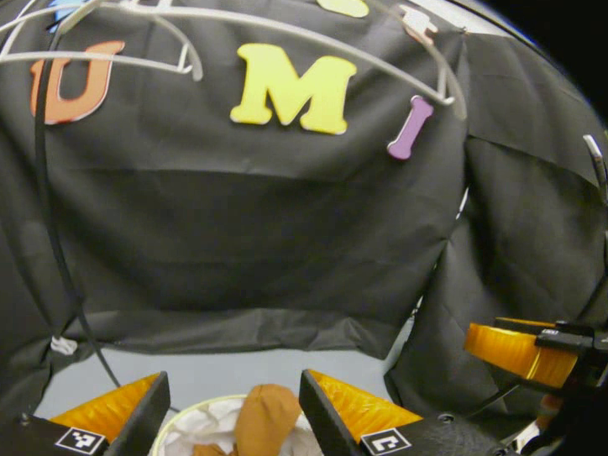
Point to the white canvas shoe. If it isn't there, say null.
null

Locate a pale floor and estimate the distance from the camera (mm). If it isn't there, say null.
207,369, 827 mm

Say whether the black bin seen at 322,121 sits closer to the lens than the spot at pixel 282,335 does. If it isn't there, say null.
null

